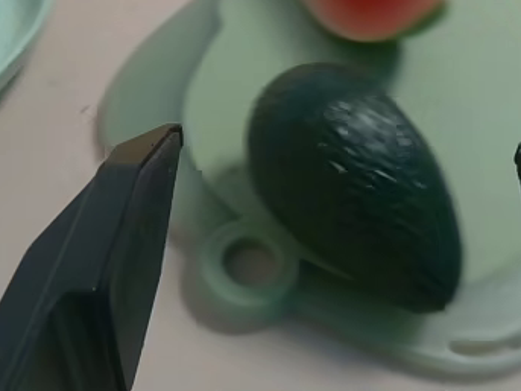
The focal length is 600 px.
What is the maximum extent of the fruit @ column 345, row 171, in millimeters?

It measures roughly 88 millimeters.

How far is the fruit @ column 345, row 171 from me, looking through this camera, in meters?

Around 0.18 meters.

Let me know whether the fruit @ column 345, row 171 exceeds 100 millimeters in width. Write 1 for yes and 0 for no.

0

